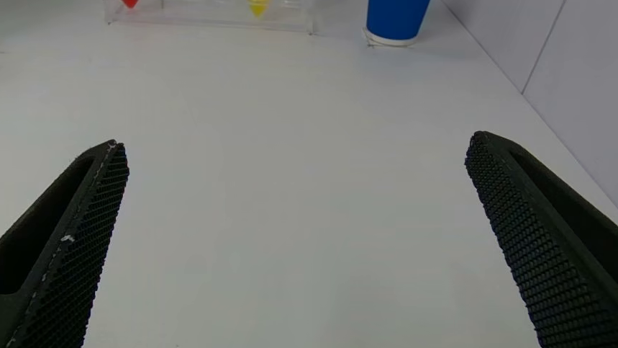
* **distance camera to the spot at <507, 114>:** 17.3 in
* **the spot at <32, 158> range from camera:** 12.4 in
* **the spot at <121, 269> camera depth:** 9.9 in
* **depth at the spot at <95, 346>:** 8.5 in
* **the spot at <364, 290> depth from viewpoint:** 10.4 in
* **the spot at <422, 123> distance to camera:** 16.2 in
* **the spot at <182, 217> distance from lens:** 11.4 in
